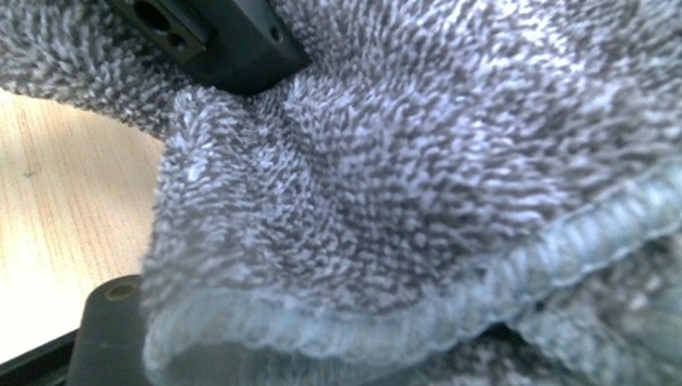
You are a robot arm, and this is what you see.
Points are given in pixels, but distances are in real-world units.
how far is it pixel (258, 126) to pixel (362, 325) ~44 mm
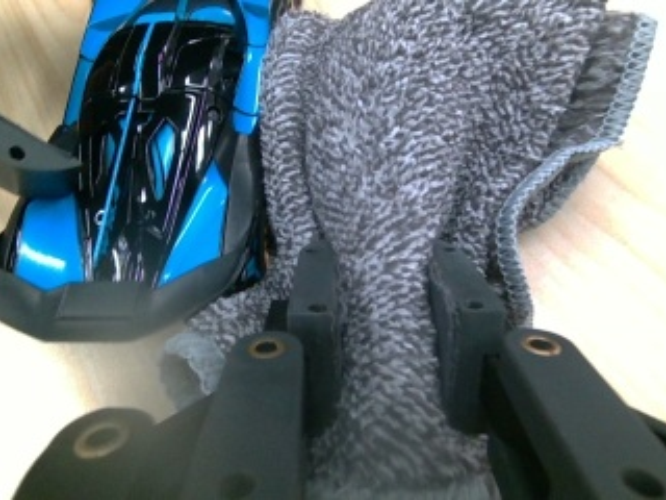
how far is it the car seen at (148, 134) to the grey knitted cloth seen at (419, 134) ~70 mm
